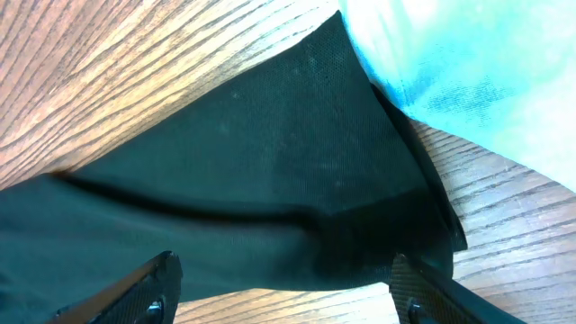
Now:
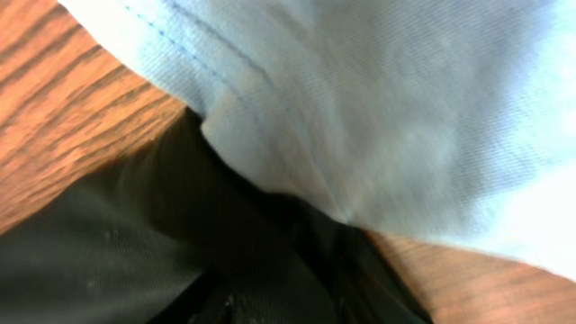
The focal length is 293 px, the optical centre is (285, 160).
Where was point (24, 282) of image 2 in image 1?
[186, 160]
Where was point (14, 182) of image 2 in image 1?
[206, 88]
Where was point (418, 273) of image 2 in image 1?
[453, 180]
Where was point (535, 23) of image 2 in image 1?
out of view
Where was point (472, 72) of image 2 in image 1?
[493, 25]
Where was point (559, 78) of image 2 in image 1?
[545, 30]
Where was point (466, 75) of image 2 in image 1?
[489, 27]
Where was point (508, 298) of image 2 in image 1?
[522, 211]
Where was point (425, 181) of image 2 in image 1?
[461, 91]
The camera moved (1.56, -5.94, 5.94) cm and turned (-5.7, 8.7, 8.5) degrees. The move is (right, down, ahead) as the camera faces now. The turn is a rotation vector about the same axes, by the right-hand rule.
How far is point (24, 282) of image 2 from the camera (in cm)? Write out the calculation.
In image 1: (186, 160)
Lens distortion: small
Corrected for the turn = (186, 160) rotated by (5.7, -8.7, -8.5) degrees = (132, 149)
Disparity in y = 149 - 282 = -133 px
Pixels from centre = 149 - 160 = -11 px
Depth = (focal length * move down - pixels from centre * move ahead) / disparity = (293 * (-5.94) - (-11) * 5.94) / (-133) = (-1740.42 - (-65.34)) / (-133) = -1675.08 / (-133) = 12.6 cm
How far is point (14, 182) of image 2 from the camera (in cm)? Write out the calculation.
In image 1: (206, 88)
Lens distortion: small
Corrected for the turn = (206, 88) rotated by (5.7, -8.7, -8.5) degrees = (140, 68)
Disparity in x = 140 - 14 = 126 px
Pixels from centre = 140 - 285 = -145 px
Depth = (focal length * move right - pixels from centre * move ahead) / disparity = (293 * 1.56 - (-145) * 5.94) / 126 = (457.08 - (-861.3)) / 126 = 1318.38 / 126 = 10.5 cm
